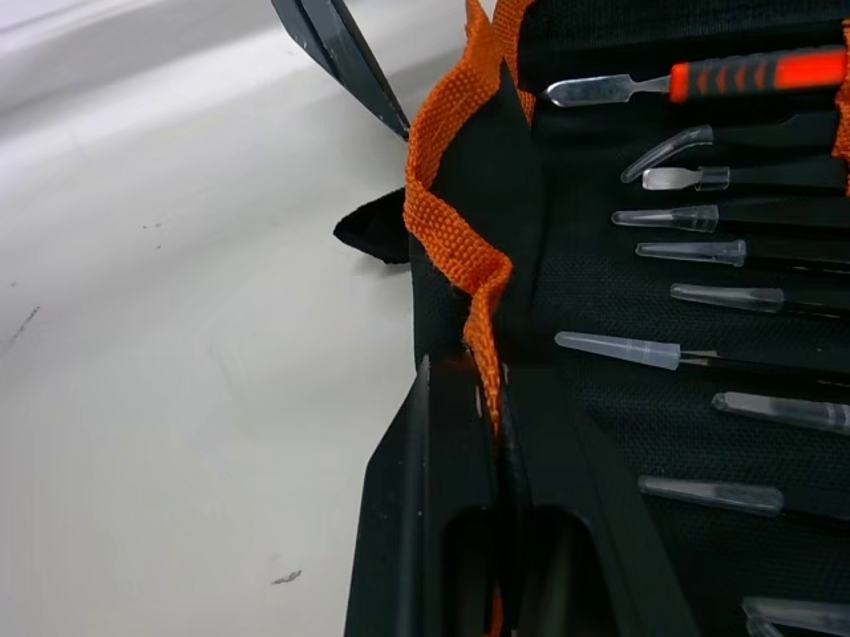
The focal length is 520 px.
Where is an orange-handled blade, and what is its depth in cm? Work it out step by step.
Pixel: (777, 72)
Opposite edges: (756, 55), (760, 92)
Span in pixels = sqrt((760 - 756)**2 + (92 - 55)**2) = 37 px
Real span ~ 1.0 cm
Depth = focal length * real span / span in pixels = 520 * 1.0 / 37 = 14.1 cm
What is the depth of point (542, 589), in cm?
6.0
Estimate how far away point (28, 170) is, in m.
0.201
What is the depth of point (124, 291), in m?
0.157
